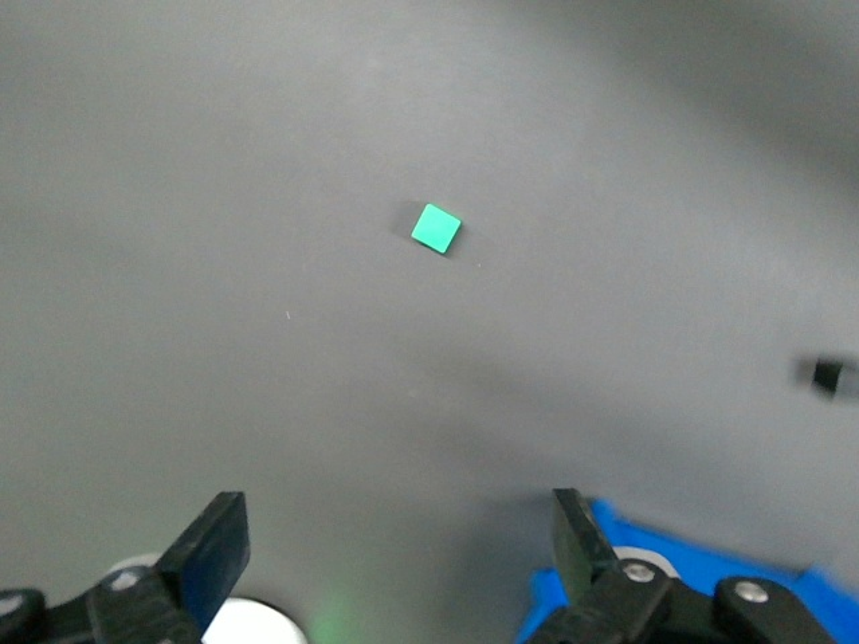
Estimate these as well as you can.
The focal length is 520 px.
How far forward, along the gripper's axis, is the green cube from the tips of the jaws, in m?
Roughly 0.367 metres
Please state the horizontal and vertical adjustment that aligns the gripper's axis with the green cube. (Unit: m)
0.013 metres right and 0.131 metres up
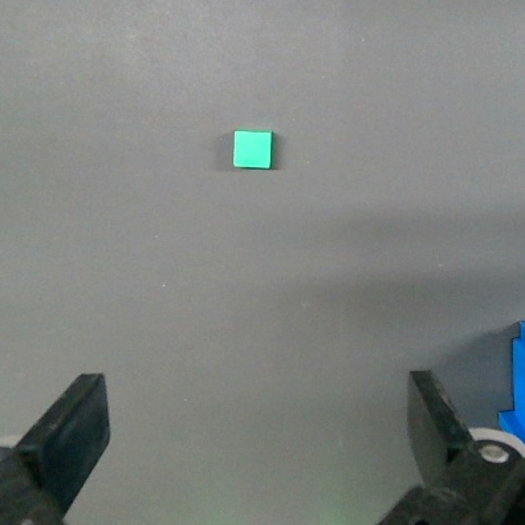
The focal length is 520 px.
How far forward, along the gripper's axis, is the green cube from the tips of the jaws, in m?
Roughly 0.375 metres
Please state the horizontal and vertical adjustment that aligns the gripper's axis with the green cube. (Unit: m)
0.029 metres left and 0.098 metres up
